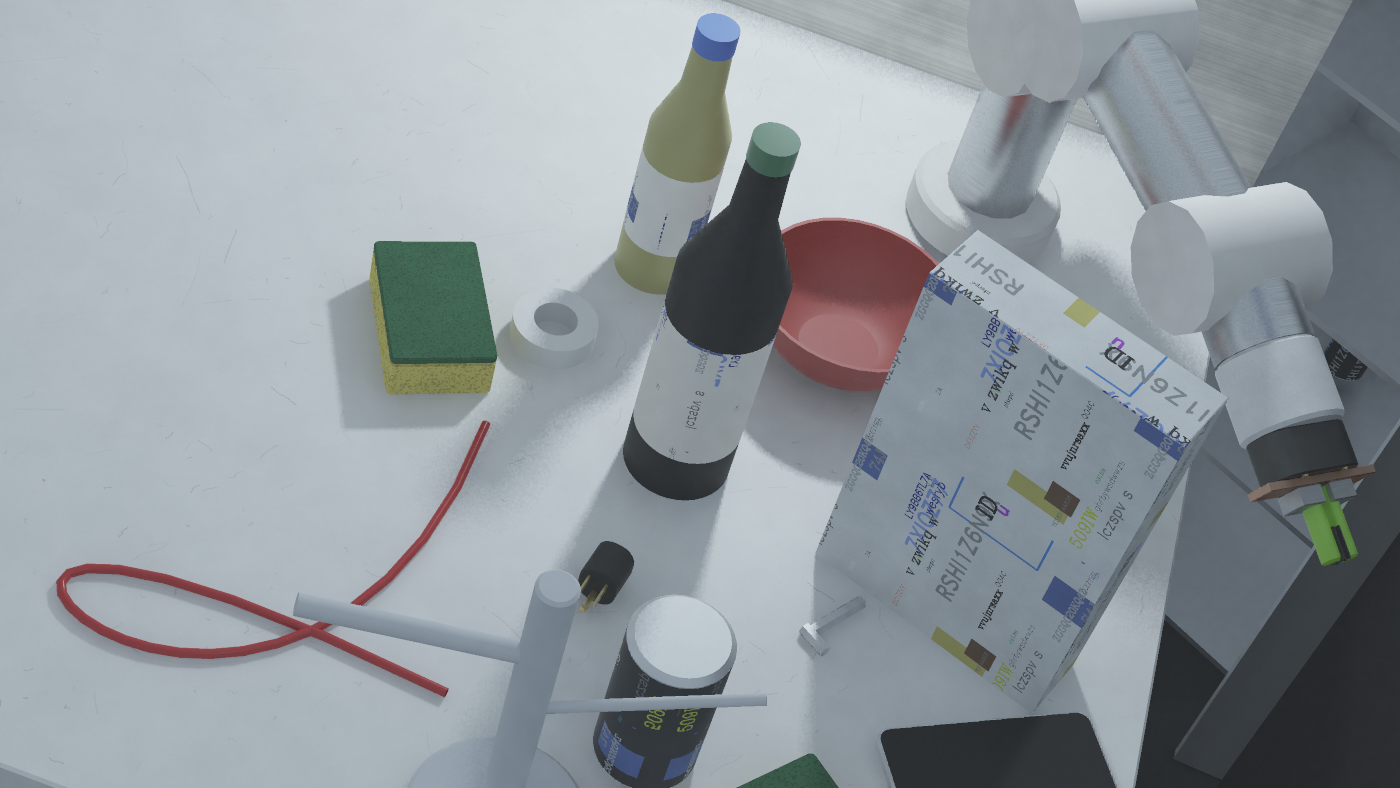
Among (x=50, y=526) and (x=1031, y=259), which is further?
(x=1031, y=259)

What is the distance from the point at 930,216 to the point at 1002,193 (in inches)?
2.32

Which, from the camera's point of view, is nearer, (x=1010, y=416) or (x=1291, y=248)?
(x=1010, y=416)

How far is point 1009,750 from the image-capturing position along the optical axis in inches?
56.32

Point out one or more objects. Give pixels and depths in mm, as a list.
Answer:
- charger (605, 574): 1427 mm
- bottle (715, 332): 1399 mm

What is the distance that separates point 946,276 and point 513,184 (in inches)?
19.11

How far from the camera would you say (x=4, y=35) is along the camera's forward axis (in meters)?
1.685

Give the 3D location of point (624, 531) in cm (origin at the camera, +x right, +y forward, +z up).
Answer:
(-5.1, 149.4, -9.2)

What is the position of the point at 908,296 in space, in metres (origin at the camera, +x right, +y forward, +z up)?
(0.156, 1.663, 0.073)

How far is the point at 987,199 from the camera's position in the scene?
171.8 cm

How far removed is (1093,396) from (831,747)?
295mm

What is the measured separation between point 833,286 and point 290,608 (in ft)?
1.644

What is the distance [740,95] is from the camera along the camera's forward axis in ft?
5.968

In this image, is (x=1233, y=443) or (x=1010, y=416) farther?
(x=1233, y=443)

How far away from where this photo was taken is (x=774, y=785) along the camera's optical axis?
1357mm

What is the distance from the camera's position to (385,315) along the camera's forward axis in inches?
60.07

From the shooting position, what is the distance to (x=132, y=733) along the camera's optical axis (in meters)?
1.316

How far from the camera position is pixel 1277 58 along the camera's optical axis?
178.5cm
